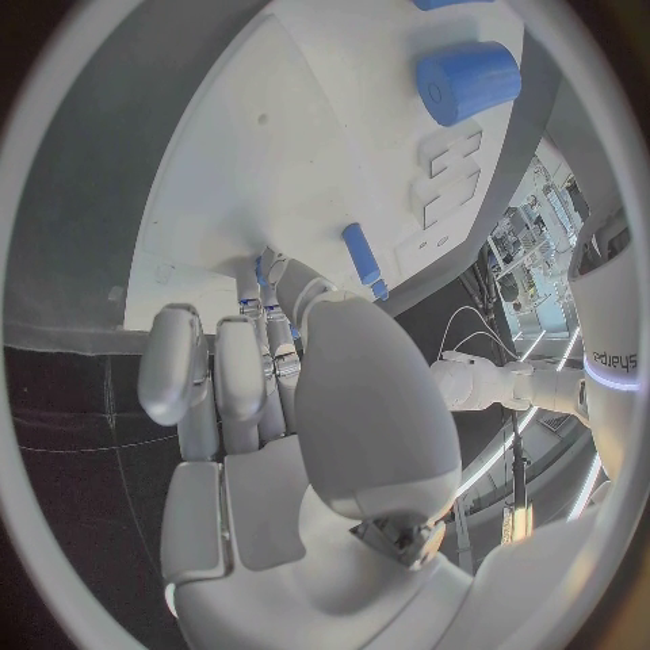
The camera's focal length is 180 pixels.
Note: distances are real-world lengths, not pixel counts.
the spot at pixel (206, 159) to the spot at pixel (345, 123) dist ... 7.3 centimeters
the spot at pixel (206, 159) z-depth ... 6.5 centimeters
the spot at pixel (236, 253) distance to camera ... 12.7 centimeters
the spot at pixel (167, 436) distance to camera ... 50.7 centimeters
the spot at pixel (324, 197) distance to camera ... 11.6 centimeters
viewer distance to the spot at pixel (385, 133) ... 8.5 centimeters
